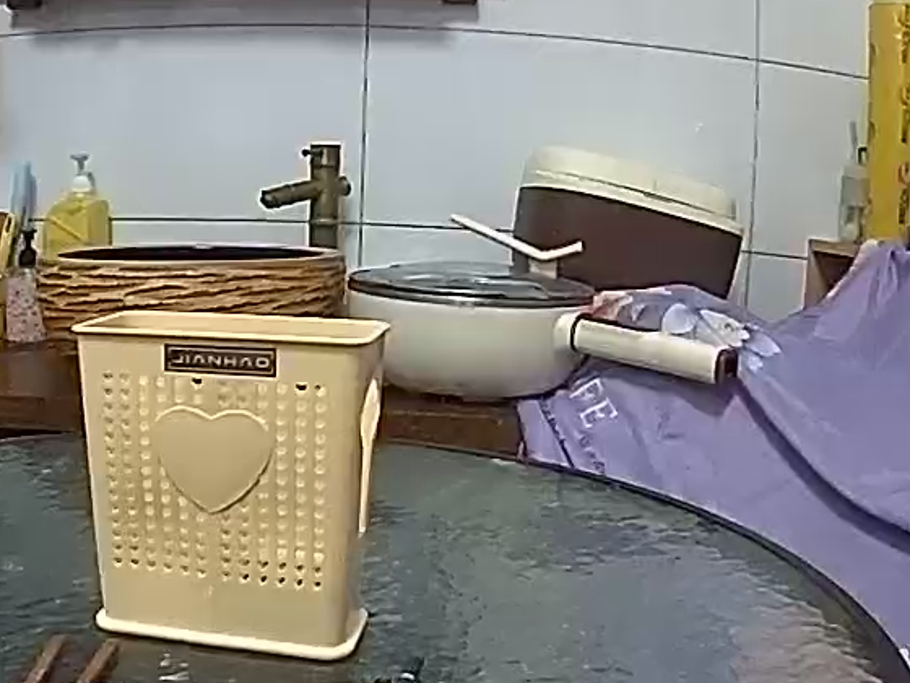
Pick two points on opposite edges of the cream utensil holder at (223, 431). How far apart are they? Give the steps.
Physical size ≈ 13.8 cm
Opposite edges: (90, 473), (367, 491)
Apparent size = √((367 − 90)² + (491 − 473)²) = 278 px
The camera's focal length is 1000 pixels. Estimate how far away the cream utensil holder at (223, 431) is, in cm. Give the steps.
Distance = focal length × physical size / apparent size = 1000 × 13.8 / 278 = 49.6 cm
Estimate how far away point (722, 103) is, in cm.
137.8
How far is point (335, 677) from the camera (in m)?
0.47
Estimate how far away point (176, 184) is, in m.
1.49
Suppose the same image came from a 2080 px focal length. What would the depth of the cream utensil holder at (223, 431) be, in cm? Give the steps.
Distance = focal length × physical size / apparent size = 2080 × 13.8 / 278 = 103.3 cm
